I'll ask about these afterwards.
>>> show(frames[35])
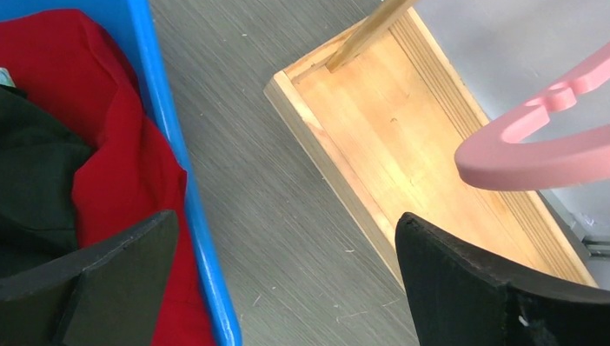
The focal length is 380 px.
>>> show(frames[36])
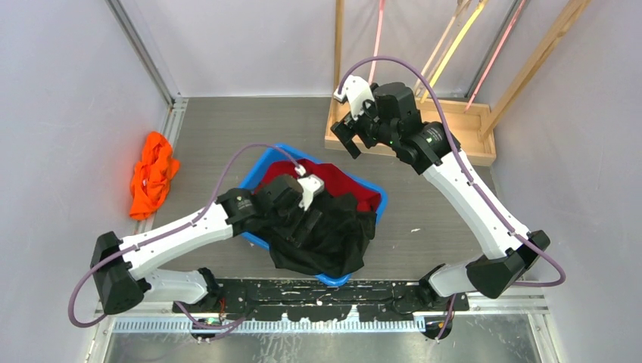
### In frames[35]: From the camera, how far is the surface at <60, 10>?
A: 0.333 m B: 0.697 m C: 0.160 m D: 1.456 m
A

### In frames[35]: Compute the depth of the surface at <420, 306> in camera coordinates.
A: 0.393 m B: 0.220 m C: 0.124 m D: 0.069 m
C

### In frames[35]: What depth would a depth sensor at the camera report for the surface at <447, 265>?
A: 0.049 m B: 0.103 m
B

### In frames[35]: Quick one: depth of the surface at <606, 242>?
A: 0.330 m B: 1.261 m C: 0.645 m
C

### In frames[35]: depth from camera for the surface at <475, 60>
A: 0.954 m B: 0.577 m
B

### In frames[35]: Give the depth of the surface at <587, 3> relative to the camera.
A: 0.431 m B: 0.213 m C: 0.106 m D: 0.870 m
A

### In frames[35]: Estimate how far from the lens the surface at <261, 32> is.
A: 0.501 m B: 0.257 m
A

